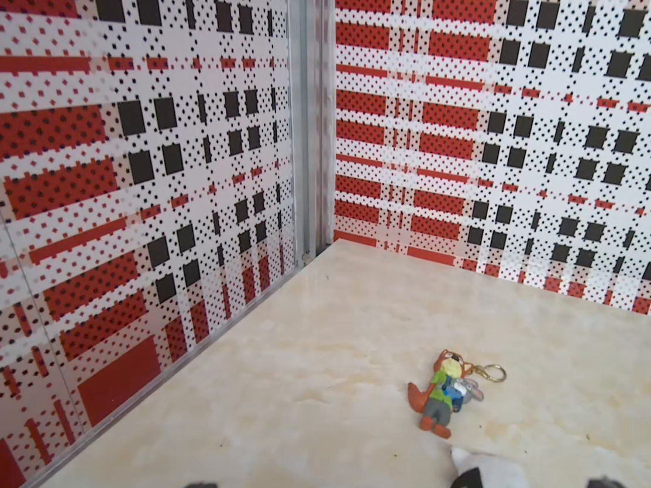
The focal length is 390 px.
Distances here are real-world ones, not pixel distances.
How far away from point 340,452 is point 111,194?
237mm

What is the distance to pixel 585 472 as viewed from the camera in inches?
9.05

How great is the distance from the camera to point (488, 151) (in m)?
0.459

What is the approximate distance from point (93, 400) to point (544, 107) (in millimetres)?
501

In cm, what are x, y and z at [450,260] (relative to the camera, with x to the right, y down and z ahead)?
(17.6, 2.2, 52.9)

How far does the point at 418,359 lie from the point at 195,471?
18.6 centimetres

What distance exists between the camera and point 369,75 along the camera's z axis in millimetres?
491

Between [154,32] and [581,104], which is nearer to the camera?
[154,32]

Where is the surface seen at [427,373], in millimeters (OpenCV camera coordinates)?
(87, 104, 320)

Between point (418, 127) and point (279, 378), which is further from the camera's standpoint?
point (418, 127)

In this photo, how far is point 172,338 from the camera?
401 mm

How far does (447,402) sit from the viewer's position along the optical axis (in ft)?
0.884

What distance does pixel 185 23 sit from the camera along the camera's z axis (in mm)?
353

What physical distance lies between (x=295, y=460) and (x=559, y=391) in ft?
0.728

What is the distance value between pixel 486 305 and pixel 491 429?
6.72 inches

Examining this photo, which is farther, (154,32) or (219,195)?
(219,195)

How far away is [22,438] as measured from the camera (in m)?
0.295

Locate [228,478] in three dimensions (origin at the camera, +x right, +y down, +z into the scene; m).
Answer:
(-0.058, 0.135, 0.245)

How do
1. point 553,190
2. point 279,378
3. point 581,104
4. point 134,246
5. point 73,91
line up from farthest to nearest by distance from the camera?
point 553,190, point 581,104, point 134,246, point 279,378, point 73,91

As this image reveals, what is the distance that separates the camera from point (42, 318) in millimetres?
294

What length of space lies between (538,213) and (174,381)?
1.396ft

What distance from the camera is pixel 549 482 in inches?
8.89

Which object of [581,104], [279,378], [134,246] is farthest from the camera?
[581,104]
